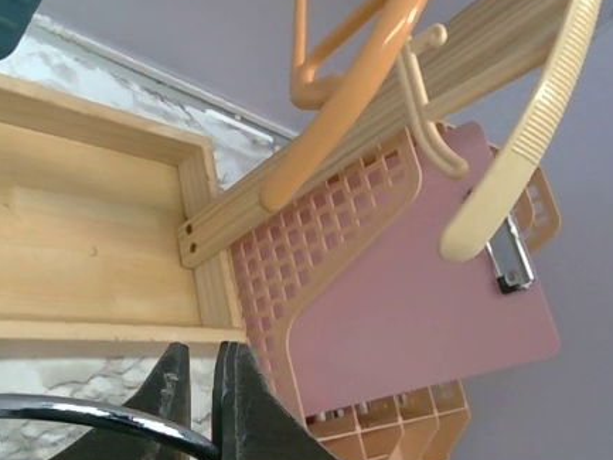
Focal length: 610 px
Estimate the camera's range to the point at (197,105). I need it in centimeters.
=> 78.6 centimeters.
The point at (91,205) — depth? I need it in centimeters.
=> 58.5 centimeters.
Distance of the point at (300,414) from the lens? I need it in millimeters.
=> 591 millimeters.
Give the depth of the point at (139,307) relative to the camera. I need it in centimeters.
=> 58.0 centimeters.
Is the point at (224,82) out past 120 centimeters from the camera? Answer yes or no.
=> No.
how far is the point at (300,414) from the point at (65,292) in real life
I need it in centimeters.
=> 25.2 centimeters.
